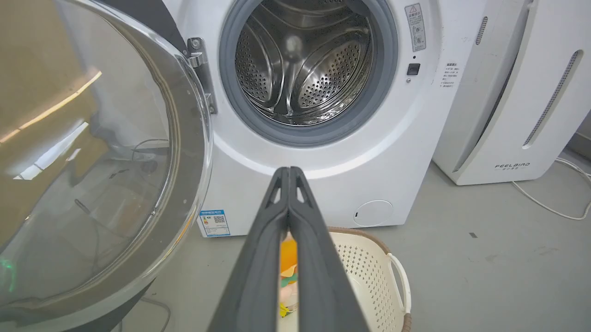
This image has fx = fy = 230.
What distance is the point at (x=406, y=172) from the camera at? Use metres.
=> The camera is 0.560 m from the point at (x=406, y=172).
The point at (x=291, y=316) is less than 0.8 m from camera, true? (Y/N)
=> Y
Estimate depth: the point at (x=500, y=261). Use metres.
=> Estimated at 0.599 m.
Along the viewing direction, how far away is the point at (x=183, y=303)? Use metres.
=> The camera is 0.542 m from the point at (x=183, y=303).
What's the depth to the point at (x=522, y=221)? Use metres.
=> About 0.704 m.
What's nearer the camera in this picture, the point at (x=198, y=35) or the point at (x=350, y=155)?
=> It looks like the point at (x=198, y=35) is nearer.
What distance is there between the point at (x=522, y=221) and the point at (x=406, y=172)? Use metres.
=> It's about 0.529 m.
